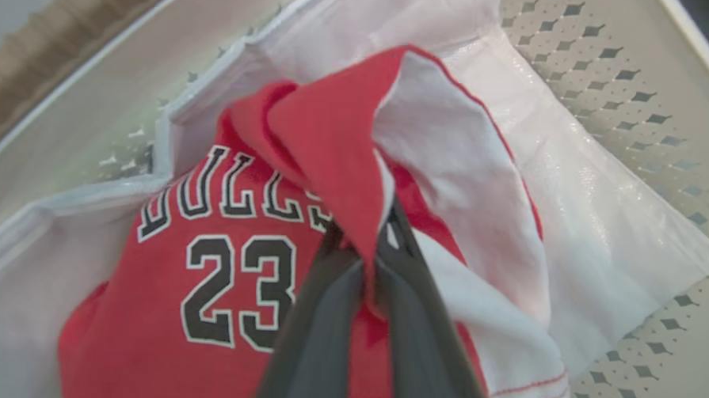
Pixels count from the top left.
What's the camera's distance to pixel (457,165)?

13.1 cm.

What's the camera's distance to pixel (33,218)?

10.4 cm.

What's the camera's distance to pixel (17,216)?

9.9 cm.

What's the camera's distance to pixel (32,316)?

11.3 cm.

